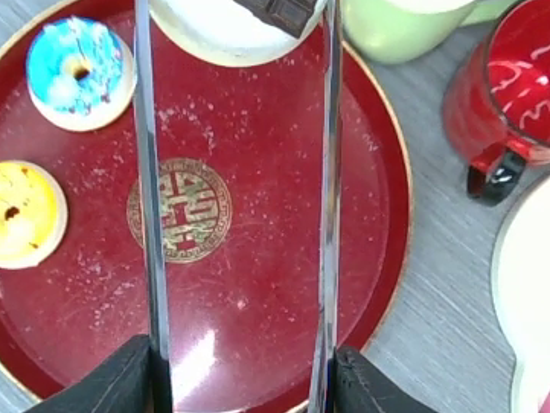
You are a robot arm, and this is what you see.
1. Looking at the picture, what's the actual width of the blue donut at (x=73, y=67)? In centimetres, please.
6.2 cm
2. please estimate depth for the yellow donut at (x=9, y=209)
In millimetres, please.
375 mm
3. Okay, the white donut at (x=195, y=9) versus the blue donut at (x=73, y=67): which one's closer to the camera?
the white donut
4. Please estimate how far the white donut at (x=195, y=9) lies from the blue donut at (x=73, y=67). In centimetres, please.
20.5 cm
